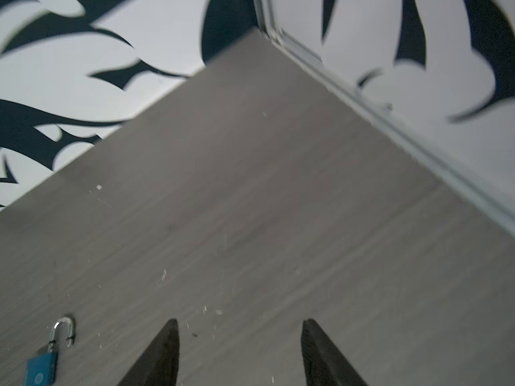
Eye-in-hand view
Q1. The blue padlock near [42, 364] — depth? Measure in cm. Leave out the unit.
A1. 28.0

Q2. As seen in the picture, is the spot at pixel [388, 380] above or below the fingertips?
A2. below

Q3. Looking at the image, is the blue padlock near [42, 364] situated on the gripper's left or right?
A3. left

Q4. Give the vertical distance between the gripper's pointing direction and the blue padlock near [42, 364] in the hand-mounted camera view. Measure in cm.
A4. 21.0 down

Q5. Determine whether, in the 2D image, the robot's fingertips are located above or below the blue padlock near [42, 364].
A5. above

